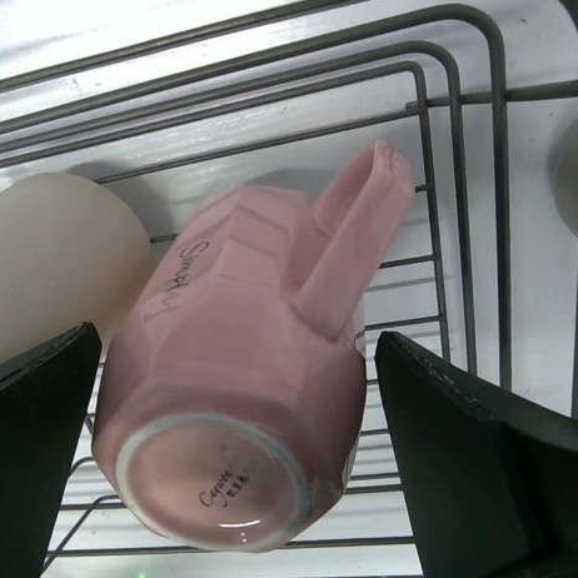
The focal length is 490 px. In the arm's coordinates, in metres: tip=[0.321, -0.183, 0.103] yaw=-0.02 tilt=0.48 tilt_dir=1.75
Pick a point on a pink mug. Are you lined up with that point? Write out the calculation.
Pink mug: at (234, 390)
Spot straight below the gripper: (236, 339)
Gap right in the image ≈ 0.006 m
Gap up in the image ≈ 0.010 m (measured parallel to the ground, though from here the point appears below the landing spot)
Image right, in the arm's axes = (cos(yaw), sin(yaw)) = (cos(-0.02), sin(-0.02)) = (1.000, -0.020)
Image up, in the arm's axes = (-sin(yaw), cos(yaw)) = (0.020, 1.000)
Move = gap right × image right + gap up × image up = 0.006 × (1.000, -0.020) + 0.010 × (0.020, 1.000) = (0.006, 0.010) m
New position = tip + move = (0.321, -0.183) + (0.006, 0.010) = (0.327, -0.173) m
Length of the move = √(0.006² + 0.010²) = 0.012 m
Lined up (within 0.02 m)? 0.012 < 0.02, so yes
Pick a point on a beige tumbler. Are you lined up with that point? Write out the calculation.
Beige tumbler: at (53, 255)
Spot straight below the gripper: (236, 339)
Gap right in the image ≈ -0.063 m
Gap up in the image ≈ 0.018 m
Image right, in the arm's axes = (cos(yaw), sin(yaw)) = (cos(-0.02), sin(-0.02)) = (1.000, -0.020)
Image up, in the arm's axes = (-sin(yaw), cos(yaw)) = (0.020, 1.000)
Move = gap right × image right + gap up × image up = -0.063 × (1.000, -0.020) + 0.018 × (0.020, 1.000) = (-0.063, 0.019) m
New position = tip + move = (0.321, -0.183) + (-0.063, 0.019) = (0.258, -0.164) m
Length of the move = √((-0.063)² + 0.019²) = 0.066 m
Lined up (within 0.02 m)? 0.066 ≥ 0.02, so no
